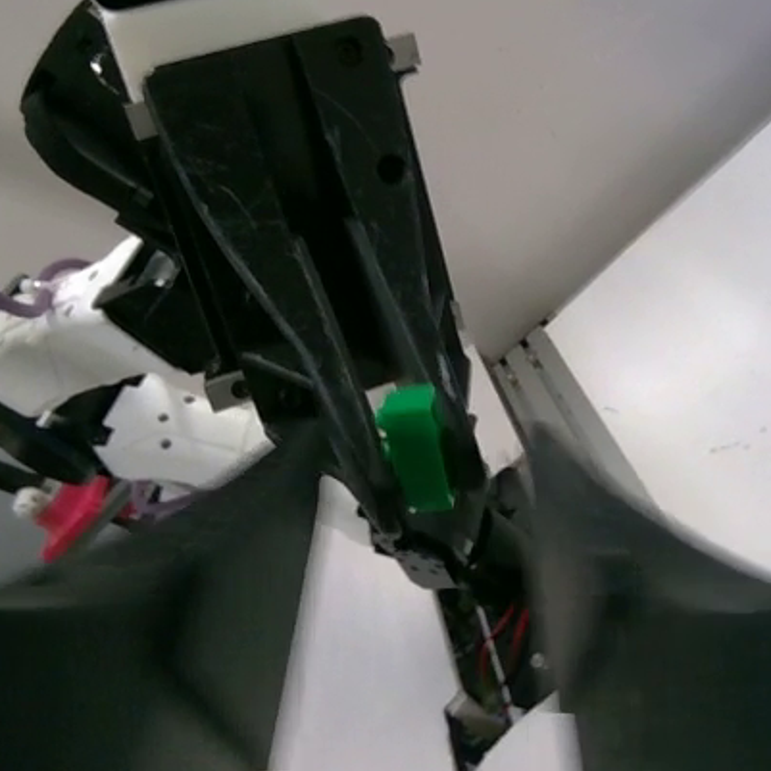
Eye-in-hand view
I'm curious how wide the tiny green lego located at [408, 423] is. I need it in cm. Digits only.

1.1

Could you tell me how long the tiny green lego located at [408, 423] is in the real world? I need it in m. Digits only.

0.025

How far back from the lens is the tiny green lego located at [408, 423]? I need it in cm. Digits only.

14.6

